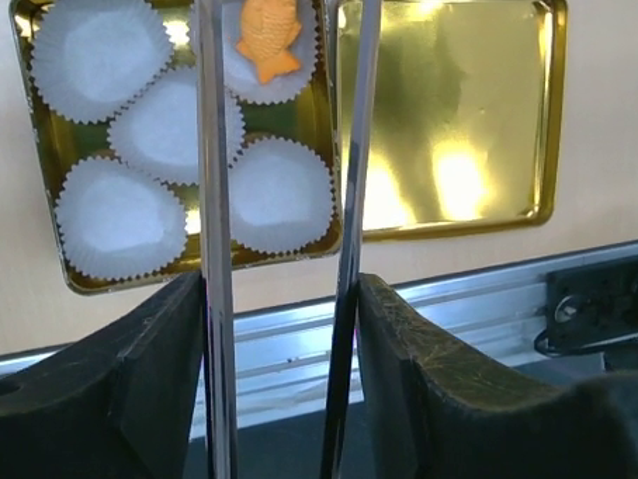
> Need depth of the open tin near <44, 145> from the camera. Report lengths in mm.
302
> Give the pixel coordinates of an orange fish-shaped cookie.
<267, 27>
